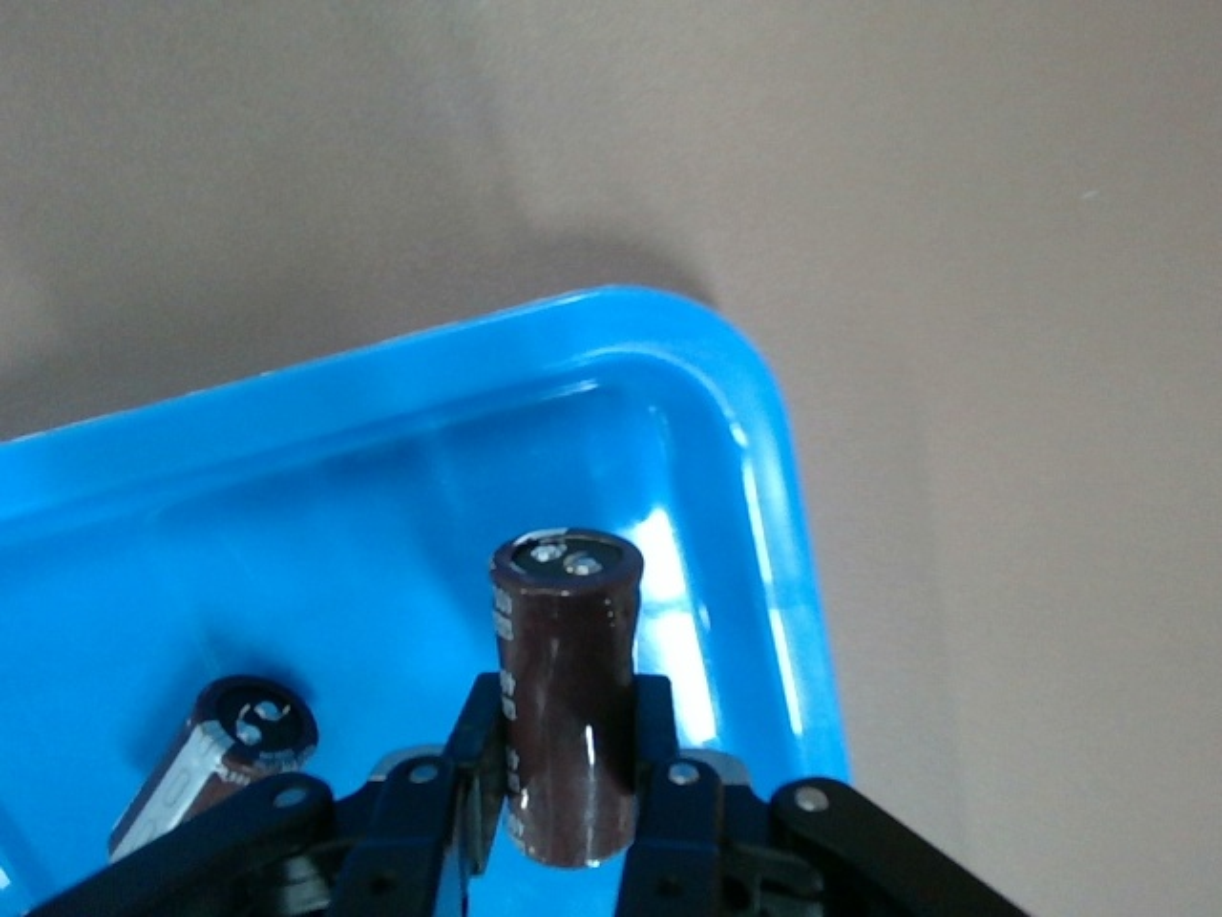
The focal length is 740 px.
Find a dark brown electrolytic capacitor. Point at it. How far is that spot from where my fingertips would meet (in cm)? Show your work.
Where the fingertips would meet: at (570, 746), depth ~ 16.4 cm
Dark brown electrolytic capacitor: at (566, 583), depth ~ 12.9 cm
Ahead = object depth - fingertip depth = 12.9 - 16.4 = -3.5 cm
Right of the fingertips ~ 0.1 cm
Down from the fingertips ~ -4.2 cm
Total distance = sqrt(ahead**2 + right**2 + down**2) = sqrt((-3.5)**2 + 0.1**2 + (-4.2)**2) = 5.5 cm
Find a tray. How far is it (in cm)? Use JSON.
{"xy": [294, 526], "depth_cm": 17.9}
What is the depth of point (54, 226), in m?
0.157
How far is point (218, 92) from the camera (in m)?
0.153
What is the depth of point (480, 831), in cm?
12.7
